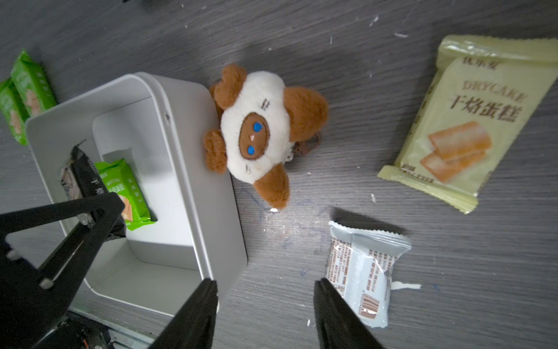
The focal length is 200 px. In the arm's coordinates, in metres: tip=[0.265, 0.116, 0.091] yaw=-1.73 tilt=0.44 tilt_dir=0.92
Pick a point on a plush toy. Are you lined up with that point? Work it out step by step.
Plush toy: at (272, 115)
Spot straight below the gripper: (309, 214)
Gap right in the picture ≈ -0.019 m
Gap up in the picture ≈ 0.075 m
Picture right, in the arm's axes = (cos(yaw), sin(yaw)) = (cos(-1.73), sin(-1.73)) = (-0.159, -0.987)
Picture up, in the arm's axes = (-sin(yaw), cos(yaw)) = (0.987, -0.159)
Move = gap right · picture right + gap up · picture up = -0.019 · (-0.159, -0.987) + 0.075 · (0.987, -0.159) = (0.077, 0.007) m
New position = tip + move = (0.265, 0.116) + (0.077, 0.007) = (0.342, 0.123) m
Distance to move = √(0.077² + 0.007²) = 0.077 m
Lined up (within 0.02 m)? 0.077 ≥ 0.02, so no
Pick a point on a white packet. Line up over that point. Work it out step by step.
White packet: at (365, 253)
Spot straight below the gripper: (309, 214)
Gap right in the picture ≈ 0.045 m
Gap up in the picture ≈ -0.015 m
Picture right, in the arm's axes = (cos(yaw), sin(yaw)) = (cos(-1.73), sin(-1.73)) = (-0.159, -0.987)
Picture up, in the arm's axes = (-sin(yaw), cos(yaw)) = (0.987, -0.159)
Move = gap right · picture right + gap up · picture up = 0.045 · (-0.159, -0.987) + (-0.015) · (0.987, -0.159) = (-0.022, -0.042) m
New position = tip + move = (0.265, 0.116) + (-0.022, -0.042) = (0.243, 0.074) m
Distance to move = √((-0.022)² + (-0.042)²) = 0.047 m
Lined up to begin with (within 0.02 m)? 0.047 ≥ 0.02, so no
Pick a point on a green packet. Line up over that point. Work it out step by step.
Green packet: at (495, 76)
Spot straight below the gripper: (309, 214)
Gap right in the picture ≈ 0.091 m
Gap up in the picture ≈ 0.093 m
Picture right, in the arm's axes = (cos(yaw), sin(yaw)) = (cos(-1.73), sin(-1.73)) = (-0.159, -0.987)
Picture up, in the arm's axes = (-sin(yaw), cos(yaw)) = (0.987, -0.159)
Move = gap right · picture right + gap up · picture up = 0.091 · (-0.159, -0.987) + 0.093 · (0.987, -0.159) = (0.077, -0.105) m
New position = tip + move = (0.265, 0.116) + (0.077, -0.105) = (0.342, 0.011) m
Distance to move = √(0.077² + (-0.105)²) = 0.130 m
Lined up to begin with (within 0.02 m)? 0.130 ≥ 0.02, so no
